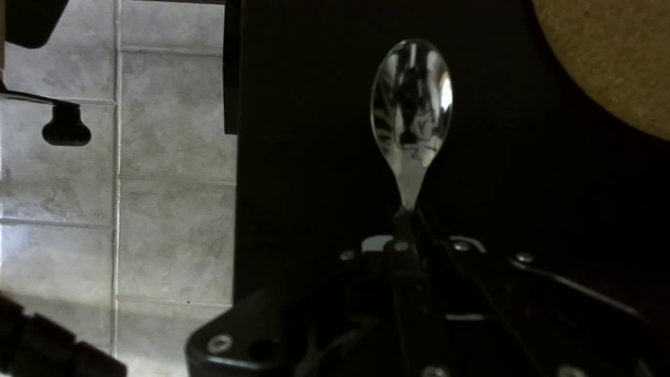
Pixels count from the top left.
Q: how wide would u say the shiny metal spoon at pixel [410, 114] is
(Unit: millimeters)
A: Around 33 millimeters
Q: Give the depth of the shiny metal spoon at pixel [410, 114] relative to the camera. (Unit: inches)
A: Around 6.6 inches
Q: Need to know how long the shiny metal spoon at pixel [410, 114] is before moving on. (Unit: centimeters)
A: Around 7.5 centimeters
